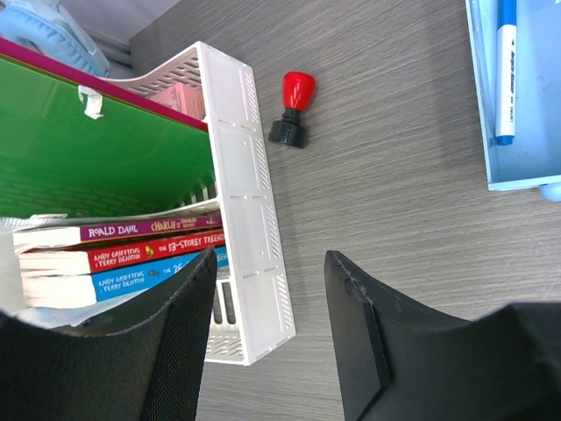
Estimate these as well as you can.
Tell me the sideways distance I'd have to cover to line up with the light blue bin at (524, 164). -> Right: 7.8 inches
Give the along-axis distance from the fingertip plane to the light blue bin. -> 4.7 inches
